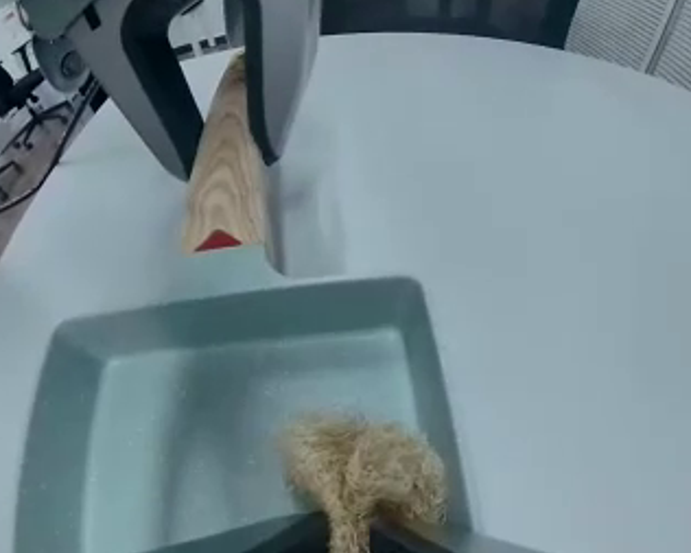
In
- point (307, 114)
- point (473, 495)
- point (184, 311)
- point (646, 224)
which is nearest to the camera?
point (473, 495)

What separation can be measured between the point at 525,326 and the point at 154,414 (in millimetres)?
164

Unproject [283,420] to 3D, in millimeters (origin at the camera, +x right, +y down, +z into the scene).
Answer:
(-24, 53, 114)

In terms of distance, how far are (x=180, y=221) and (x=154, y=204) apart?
0.109 feet

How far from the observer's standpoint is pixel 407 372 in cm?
12.2

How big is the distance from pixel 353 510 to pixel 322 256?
113 millimetres

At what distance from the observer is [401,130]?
0.227 meters

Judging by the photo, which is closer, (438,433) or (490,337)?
(438,433)

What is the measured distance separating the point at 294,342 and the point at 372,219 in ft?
0.260

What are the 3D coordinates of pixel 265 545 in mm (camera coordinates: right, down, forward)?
(-22, 67, 65)

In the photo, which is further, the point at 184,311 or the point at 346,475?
the point at 184,311

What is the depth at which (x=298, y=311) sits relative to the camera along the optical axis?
127mm

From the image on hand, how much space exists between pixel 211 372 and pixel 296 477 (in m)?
0.055

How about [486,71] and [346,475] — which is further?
[486,71]

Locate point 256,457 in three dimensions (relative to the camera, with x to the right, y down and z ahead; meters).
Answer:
(-0.033, 0.065, 0.106)

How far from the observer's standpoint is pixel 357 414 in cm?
11.1

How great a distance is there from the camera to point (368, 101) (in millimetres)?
255

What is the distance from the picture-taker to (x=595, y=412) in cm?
10.6

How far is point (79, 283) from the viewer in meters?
0.174

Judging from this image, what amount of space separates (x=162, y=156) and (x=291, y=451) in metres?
0.137

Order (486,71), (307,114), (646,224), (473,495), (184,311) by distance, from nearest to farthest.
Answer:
(473,495) → (184,311) → (646,224) → (307,114) → (486,71)

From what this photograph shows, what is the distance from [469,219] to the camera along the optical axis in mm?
173

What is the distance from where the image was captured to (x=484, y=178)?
0.638 feet
